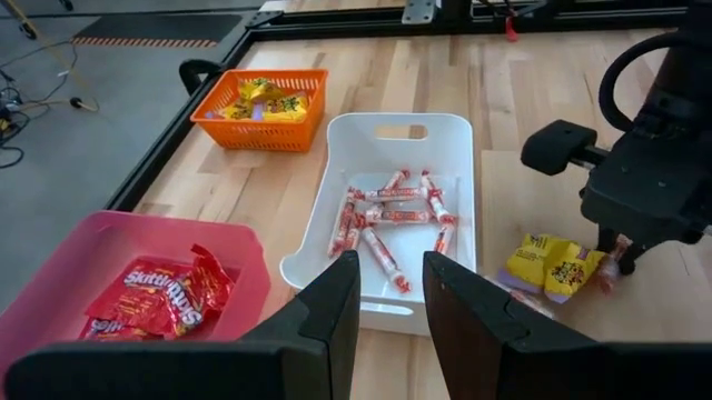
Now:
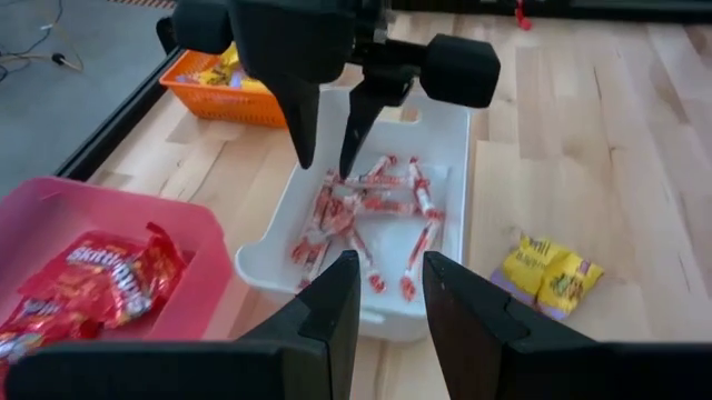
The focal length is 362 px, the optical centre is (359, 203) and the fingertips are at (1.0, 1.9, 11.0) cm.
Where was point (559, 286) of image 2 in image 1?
[560, 274]
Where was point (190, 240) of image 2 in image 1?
[231, 258]
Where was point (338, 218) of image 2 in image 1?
[362, 229]
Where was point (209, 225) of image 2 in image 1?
[250, 241]
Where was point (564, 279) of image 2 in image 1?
[564, 267]
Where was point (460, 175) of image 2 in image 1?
[468, 183]
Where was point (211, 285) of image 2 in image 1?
[256, 295]
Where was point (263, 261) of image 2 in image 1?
[302, 270]
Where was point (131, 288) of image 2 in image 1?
[184, 304]
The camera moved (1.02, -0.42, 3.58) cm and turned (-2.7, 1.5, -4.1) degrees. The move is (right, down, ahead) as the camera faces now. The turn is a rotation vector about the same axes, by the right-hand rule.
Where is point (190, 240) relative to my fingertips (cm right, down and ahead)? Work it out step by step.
Match in image 1: (231, 258)
Lens distortion: small
Corrected for the turn = (231, 258) rotated by (2.7, -1.5, 4.1) degrees = (218, 231)
Disparity in x = 218 − 190 = 28 px
Pixels from centre = 218 − 359 = -141 px
Depth = (focal length × move right − pixels from centre × move ahead) ÷ disparity = (362 × 1.02 − (-141) × 3.58) ÷ 28 = (369.24 − (-504.78)) ÷ 28 = 874.02 ÷ 28 = 31.2 cm
Right of the camera = (x − centre x) × depth ÷ focal length = (190 − 359) × 31.2 ÷ 362 = -14.6 cm
Down from the camera = (y − centre y) × depth ÷ focal length = (240 − 203) × 31.2 ÷ 362 = 3.2 cm
From the fingertips = (right, down, depth) − fingertips = (-14.6, 3.2, 31.2) − (1.0, 1.9, 11.0) = (-15.6, 1.3, 20.2) cm
Would closing now pinch that exact spot? no
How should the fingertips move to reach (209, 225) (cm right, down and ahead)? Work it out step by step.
Match in image 1: (250, 241)
Lens distortion: small
Corrected for the turn = (250, 241) rotated by (2.7, -1.5, 4.1) degrees = (238, 216)
Disparity in x = 238 − 209 = 29 px
Pixels from centre = 238 − 359 = -121 px
Depth = (focal length × move right − pixels from centre × move ahead) ÷ disparity = (362 × 1.02 − (-121) × 3.58) ÷ 29 = (369.24 − (-433.18)) ÷ 29 = 802.42 ÷ 29 = 27.7 cm
Right of the camera = (x − centre x) × depth ÷ focal length = (209 − 359) × 27.7 ÷ 362 = -11.5 cm
Down from the camera = (y − centre y) × depth ÷ focal length = (225 − 203) × 27.7 ÷ 362 = 1.7 cm
From the fingertips = (right, down, depth) − fingertips = (-11.5, 1.7, 27.7) − (1.0, 1.9, 11.0) = (-12.5, -0.2, 16.7) cm
Would closing now pinch that exact spot? no
